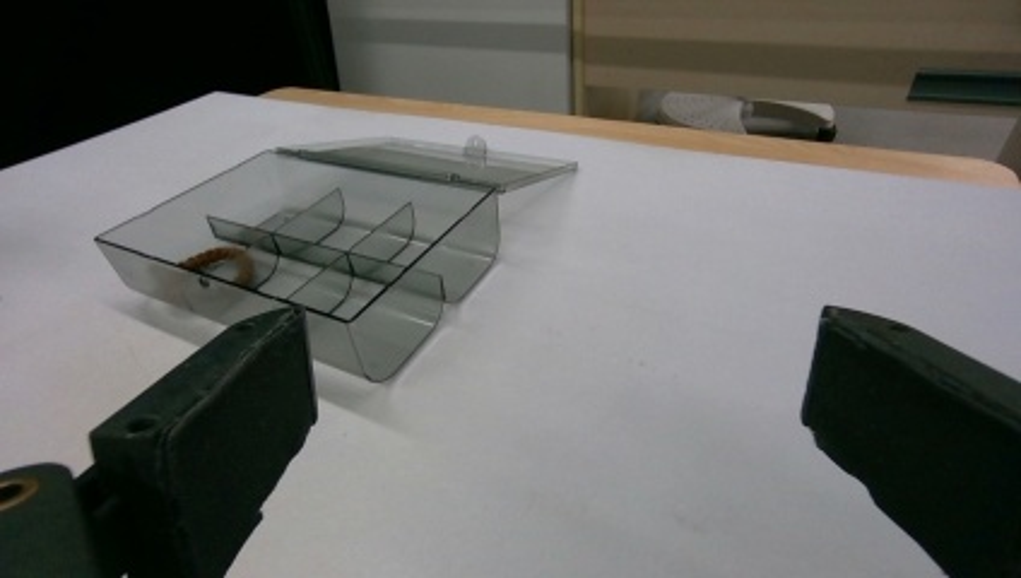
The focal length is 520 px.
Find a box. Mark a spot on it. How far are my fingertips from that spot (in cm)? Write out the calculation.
Where the fingertips would meet: at (550, 329), depth: about 11.2 cm
Box: at (314, 258), depth: about 29.7 cm
Ahead = object depth - fingertip depth = 29.7 - 11.2 = 18.5 cm
Right of the fingertips: about -12.0 cm
Down from the fingertips: about -2.6 cm
Straight-line distance = sqrt(ahead^2 + right^2 + down^2) = sqrt(18.5^2 + (-12.0)^2 + (-2.6)^2) = 22.2 cm
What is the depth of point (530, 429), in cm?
21.2
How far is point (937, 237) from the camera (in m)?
0.292
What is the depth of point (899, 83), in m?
1.132
